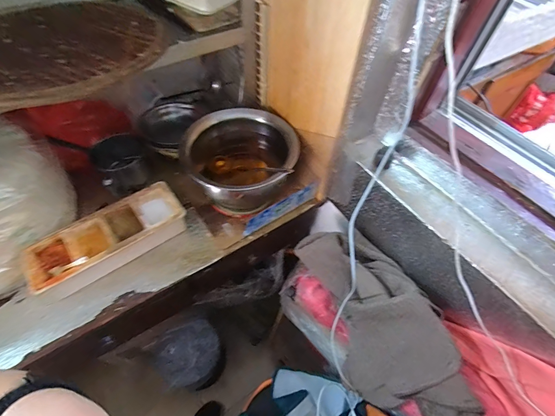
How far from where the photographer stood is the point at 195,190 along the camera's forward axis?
0.848 m

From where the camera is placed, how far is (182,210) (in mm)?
646

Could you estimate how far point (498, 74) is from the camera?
39.95 inches

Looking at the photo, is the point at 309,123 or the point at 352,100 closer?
the point at 352,100

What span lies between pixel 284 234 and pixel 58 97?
550 mm

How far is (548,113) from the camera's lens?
1.399 metres

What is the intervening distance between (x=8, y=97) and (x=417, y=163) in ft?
2.262

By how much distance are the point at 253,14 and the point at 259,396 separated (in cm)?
87.3

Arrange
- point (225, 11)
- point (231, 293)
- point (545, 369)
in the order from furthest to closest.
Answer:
1. point (231, 293)
2. point (225, 11)
3. point (545, 369)

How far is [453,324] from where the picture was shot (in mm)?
591

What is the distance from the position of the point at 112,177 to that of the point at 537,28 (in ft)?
3.647

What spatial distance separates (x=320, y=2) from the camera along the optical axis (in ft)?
1.574

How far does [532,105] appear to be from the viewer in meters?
1.395

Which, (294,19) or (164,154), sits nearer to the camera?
(294,19)

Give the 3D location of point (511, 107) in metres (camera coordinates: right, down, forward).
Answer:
(1.095, -0.469, 1.405)

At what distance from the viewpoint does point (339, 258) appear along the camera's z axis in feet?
2.088

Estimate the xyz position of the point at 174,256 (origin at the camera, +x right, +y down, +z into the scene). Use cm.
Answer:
(-23.0, 10.8, 66.6)

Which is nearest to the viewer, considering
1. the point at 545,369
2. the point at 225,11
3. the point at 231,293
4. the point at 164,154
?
the point at 545,369

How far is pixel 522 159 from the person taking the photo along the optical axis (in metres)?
0.612

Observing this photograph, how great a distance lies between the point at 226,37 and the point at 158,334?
0.975 metres

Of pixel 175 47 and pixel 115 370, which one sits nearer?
pixel 175 47

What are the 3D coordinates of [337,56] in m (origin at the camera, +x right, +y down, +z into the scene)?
(0.100, -0.256, 0.503)

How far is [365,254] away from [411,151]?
0.231m
